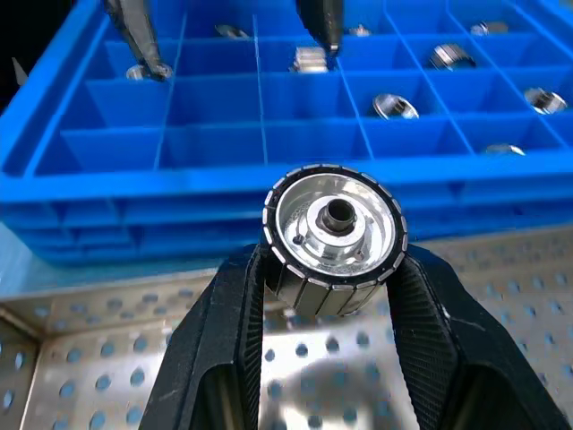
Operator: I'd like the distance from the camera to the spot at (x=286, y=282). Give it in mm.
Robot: 83 millimetres.
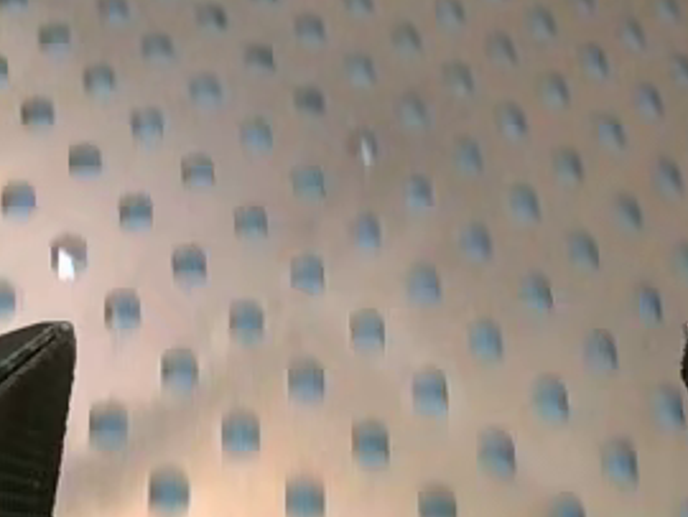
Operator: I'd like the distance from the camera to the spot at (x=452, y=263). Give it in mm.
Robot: 187 millimetres.
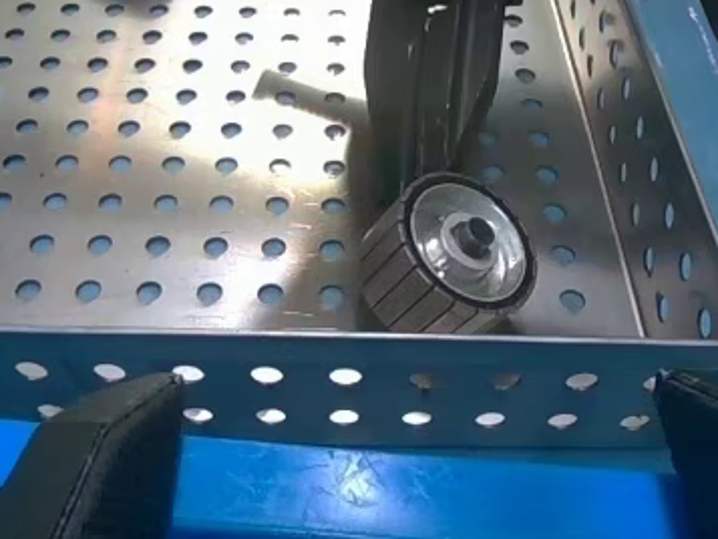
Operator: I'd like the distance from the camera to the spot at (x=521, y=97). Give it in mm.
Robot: 249 millimetres.
